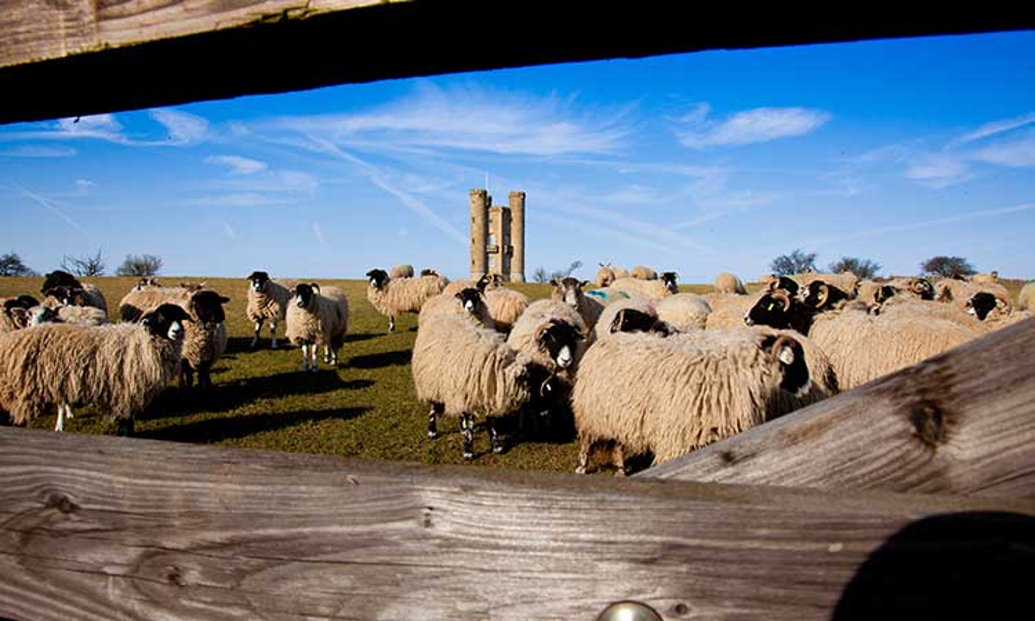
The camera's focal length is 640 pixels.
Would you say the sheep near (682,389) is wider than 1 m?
No
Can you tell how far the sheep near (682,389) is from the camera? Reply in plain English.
Its depth is about 3.01 m.
